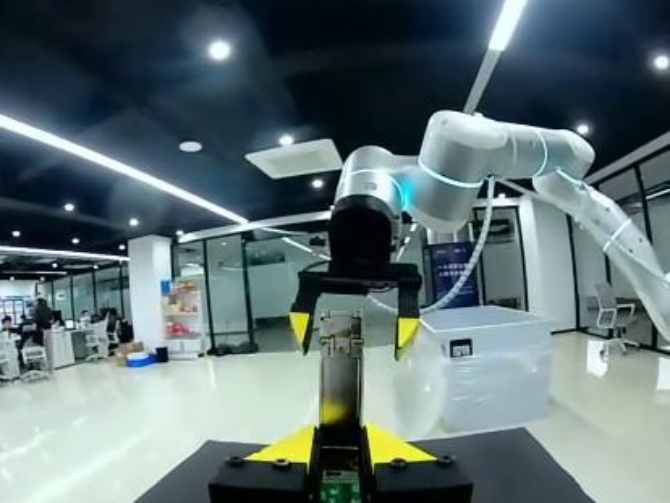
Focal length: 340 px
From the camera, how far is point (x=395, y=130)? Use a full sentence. Looking through the camera, point (x=395, y=130) is about 3.44 metres away.
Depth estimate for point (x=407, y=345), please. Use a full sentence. Relative to the camera, point (x=407, y=345) sits at a depth of 0.32 metres.
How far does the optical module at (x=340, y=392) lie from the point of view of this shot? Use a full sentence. The range from the camera to the optical module at (x=340, y=392) is 0.12 metres.
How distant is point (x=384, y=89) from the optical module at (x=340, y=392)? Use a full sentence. The segment joining the optical module at (x=340, y=392) and point (x=384, y=89) has a length of 3.03 metres.
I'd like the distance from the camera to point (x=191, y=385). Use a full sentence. In this image, the depth of point (x=191, y=385) is roughly 3.82 metres.
